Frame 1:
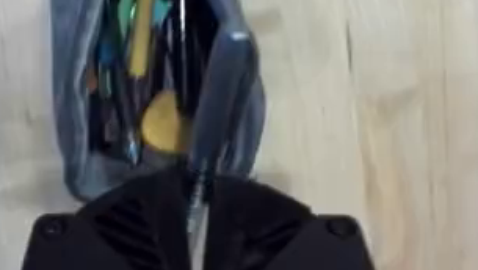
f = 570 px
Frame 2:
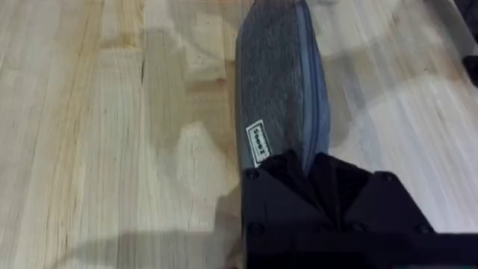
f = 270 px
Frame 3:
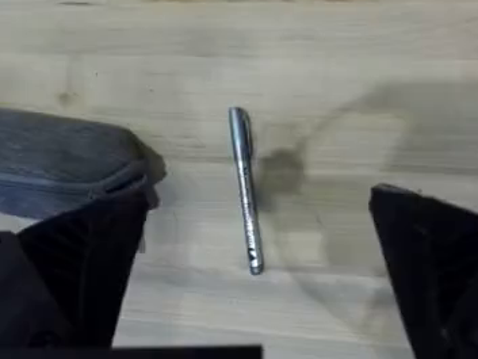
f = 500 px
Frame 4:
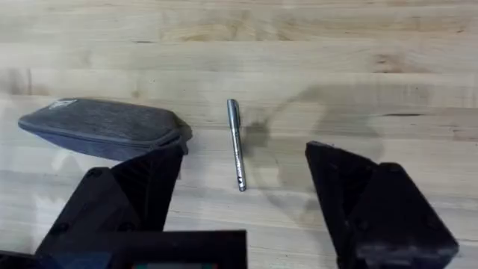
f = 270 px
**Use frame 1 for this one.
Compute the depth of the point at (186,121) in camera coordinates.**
Estimated at 33.9 centimetres.

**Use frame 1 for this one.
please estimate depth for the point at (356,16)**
Roughly 38.7 centimetres.

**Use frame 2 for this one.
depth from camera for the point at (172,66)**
30.1 centimetres from the camera.

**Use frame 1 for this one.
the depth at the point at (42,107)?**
Estimated at 34.4 centimetres.

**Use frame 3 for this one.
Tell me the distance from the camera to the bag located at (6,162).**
Somewhere near 37.3 centimetres.

